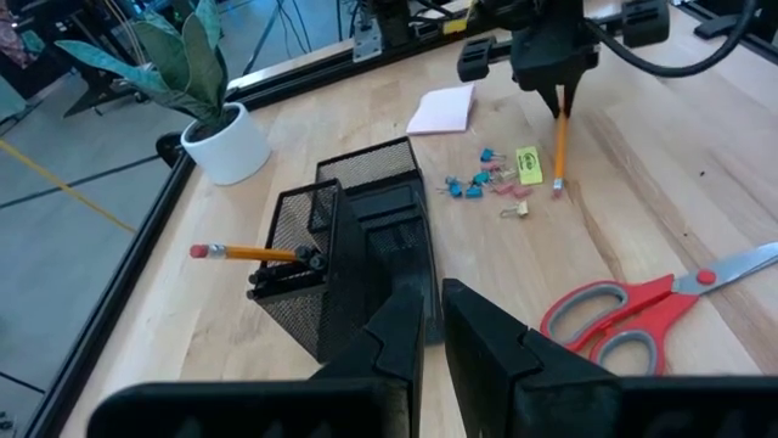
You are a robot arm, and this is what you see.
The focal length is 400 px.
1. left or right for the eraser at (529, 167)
Right.
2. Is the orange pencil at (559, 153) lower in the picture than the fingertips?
No.
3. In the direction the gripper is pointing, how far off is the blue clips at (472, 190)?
0.276 m.
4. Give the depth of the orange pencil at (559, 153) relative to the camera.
0.372 m.
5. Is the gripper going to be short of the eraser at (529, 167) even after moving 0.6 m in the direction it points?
No.
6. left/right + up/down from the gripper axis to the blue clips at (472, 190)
0.067 m right; 0.046 m down.
